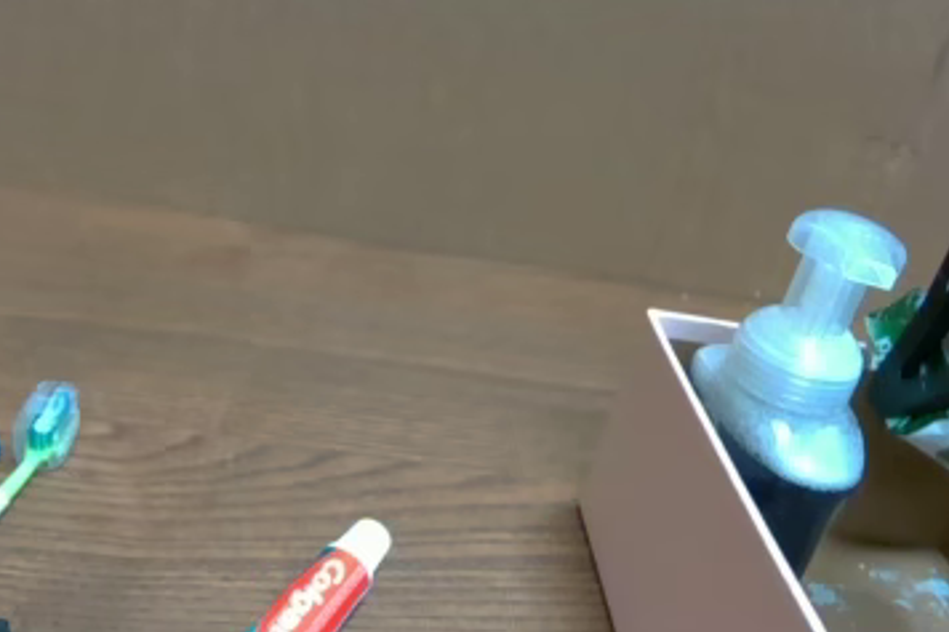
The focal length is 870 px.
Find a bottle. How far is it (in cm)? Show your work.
Position in the image: (774, 377)
Endpoints: (691, 367), (850, 399)
Apparent span = √((850 - 691)² + (399 - 367)²) = 162 px
True span ≈ 5.1 cm
Depth = focal length · true span / apparent span = 870 · 5.1 / 162 = 27.4 cm
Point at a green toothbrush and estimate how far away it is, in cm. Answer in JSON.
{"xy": [43, 430], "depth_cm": 34.8}
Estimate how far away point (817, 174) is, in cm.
59.3
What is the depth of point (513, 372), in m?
0.493
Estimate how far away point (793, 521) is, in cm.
28.2
